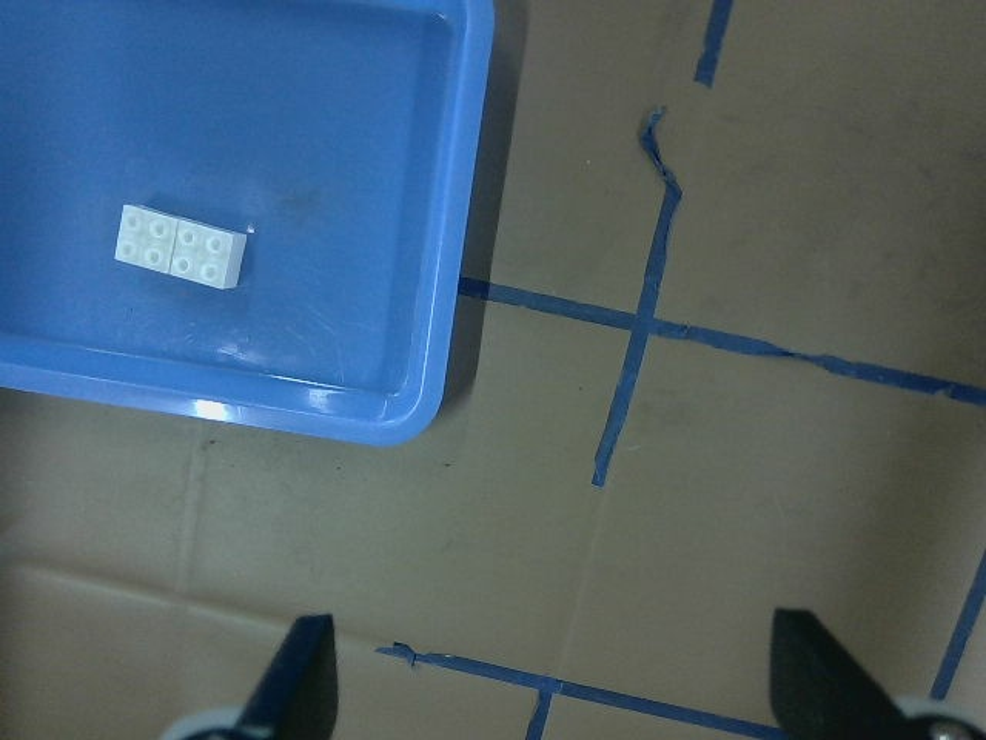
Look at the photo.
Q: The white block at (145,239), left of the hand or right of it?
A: Left
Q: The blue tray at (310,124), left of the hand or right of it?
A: Left
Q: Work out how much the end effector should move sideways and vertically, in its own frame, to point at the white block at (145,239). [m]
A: 0.211 metres to the left; 0.104 metres up
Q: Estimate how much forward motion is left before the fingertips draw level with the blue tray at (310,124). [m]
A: 0.266 metres
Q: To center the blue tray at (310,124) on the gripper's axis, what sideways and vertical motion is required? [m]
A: 0.118 metres to the left; 0.169 metres up
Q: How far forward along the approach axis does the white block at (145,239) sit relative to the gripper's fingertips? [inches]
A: 10.1 inches
